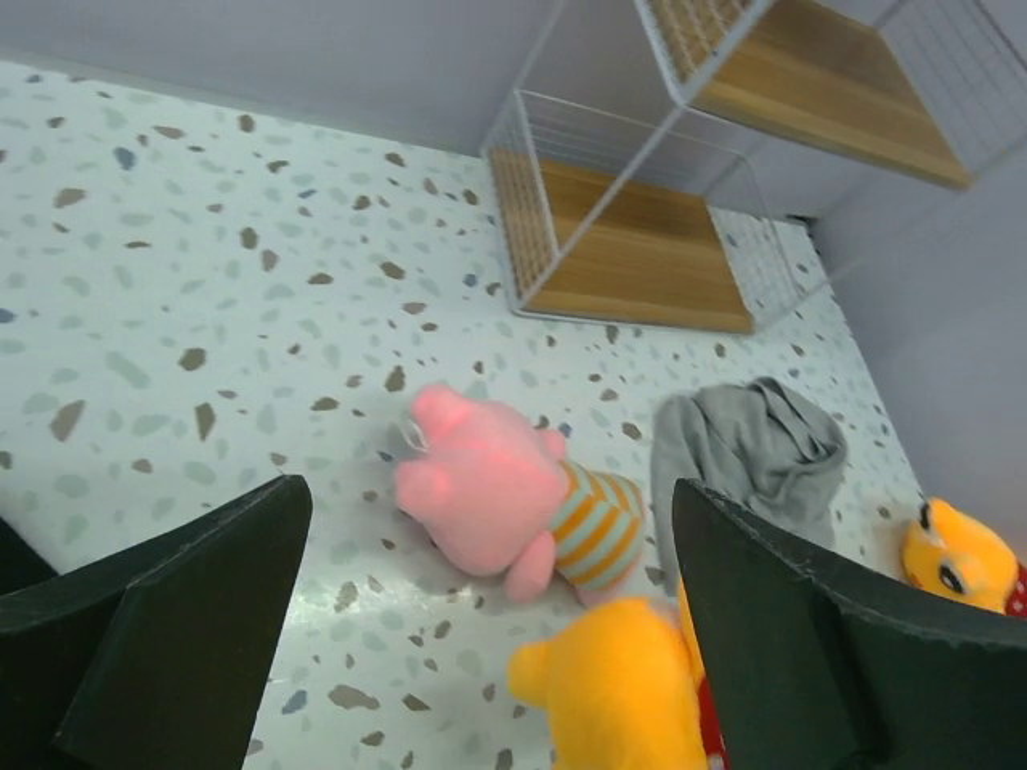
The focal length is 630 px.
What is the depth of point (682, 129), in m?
0.67
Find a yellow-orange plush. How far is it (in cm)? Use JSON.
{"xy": [615, 682], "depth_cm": 27.9}
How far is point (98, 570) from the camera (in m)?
0.09
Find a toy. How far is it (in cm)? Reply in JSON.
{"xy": [498, 493], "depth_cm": 38.8}
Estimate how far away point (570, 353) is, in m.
0.57
